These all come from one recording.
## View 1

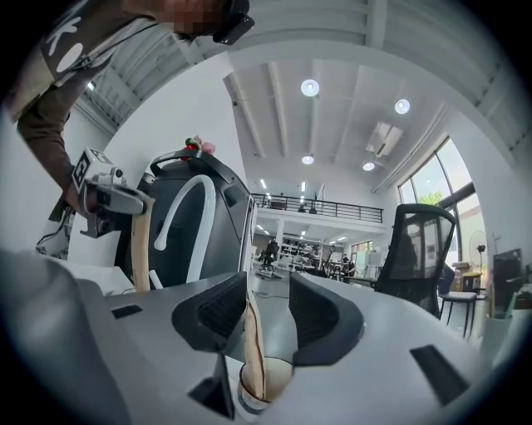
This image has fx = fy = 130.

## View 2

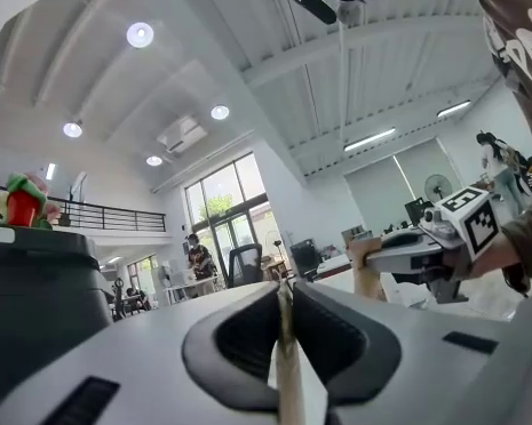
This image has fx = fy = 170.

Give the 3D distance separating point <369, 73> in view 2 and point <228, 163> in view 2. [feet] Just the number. 16.6
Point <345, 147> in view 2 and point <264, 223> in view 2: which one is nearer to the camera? point <345, 147> in view 2
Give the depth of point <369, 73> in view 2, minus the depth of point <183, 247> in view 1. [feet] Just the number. 4.4
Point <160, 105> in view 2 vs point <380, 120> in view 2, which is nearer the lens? point <380, 120> in view 2
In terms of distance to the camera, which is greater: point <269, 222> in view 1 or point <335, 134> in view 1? point <269, 222> in view 1
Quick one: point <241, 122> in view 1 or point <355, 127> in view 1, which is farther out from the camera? point <241, 122> in view 1
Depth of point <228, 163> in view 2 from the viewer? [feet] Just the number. 19.5
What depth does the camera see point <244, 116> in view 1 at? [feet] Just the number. 16.4
